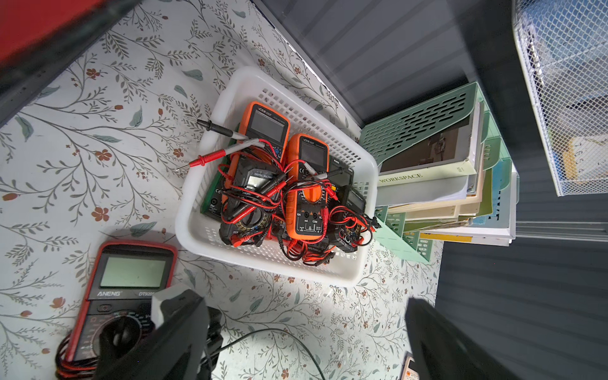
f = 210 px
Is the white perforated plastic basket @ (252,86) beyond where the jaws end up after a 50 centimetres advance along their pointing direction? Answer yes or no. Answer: No.
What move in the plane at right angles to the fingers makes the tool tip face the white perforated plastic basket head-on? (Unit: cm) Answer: Left 8.0 centimetres / up 7.3 centimetres.
